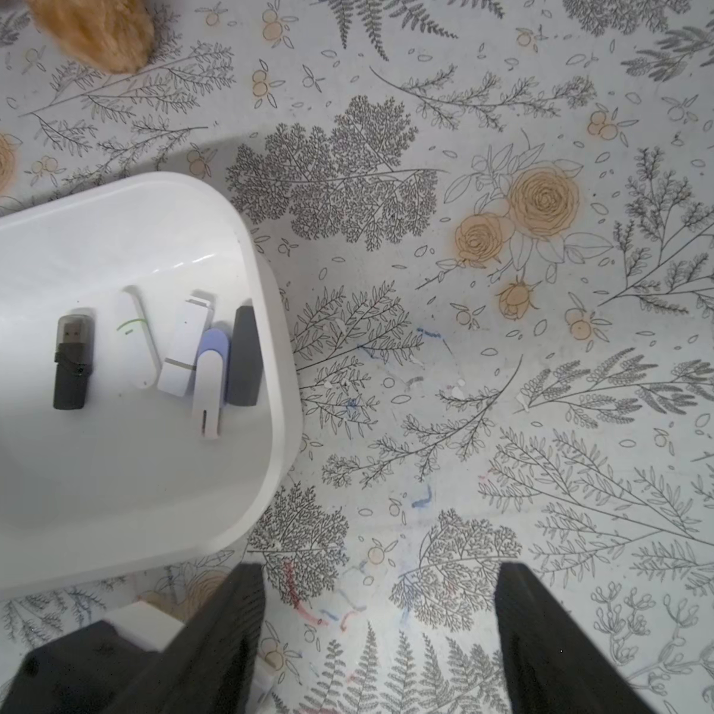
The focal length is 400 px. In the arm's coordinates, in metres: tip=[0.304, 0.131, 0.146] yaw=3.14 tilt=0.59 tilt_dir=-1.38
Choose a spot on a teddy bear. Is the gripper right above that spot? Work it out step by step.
Teddy bear: pixel (101, 31)
Where the gripper would land: (412, 482)
Error right in the picture: about -0.173 m
Error up in the picture: about 0.237 m
Picture right, in the arm's axes = (cos(yaw), sin(yaw)) = (cos(3.14), sin(3.14)) = (-1.000, 0.002)
Picture up, in the arm's axes = (-sin(yaw), cos(yaw)) = (-0.002, -1.000)
Move = error right * picture right + error up * picture up = -0.173 * (-1.000, 0.002) + 0.237 * (-0.002, -1.000) = (0.173, -0.237) m
Target = tip + move = (0.304, 0.131) + (0.173, -0.237) = (0.477, -0.106) m
Length of the move = sqrt(0.173^2 + (-0.237)^2) = 0.293 m
Lined up (within 0.02 m)? 0.293 >= 0.02, so no
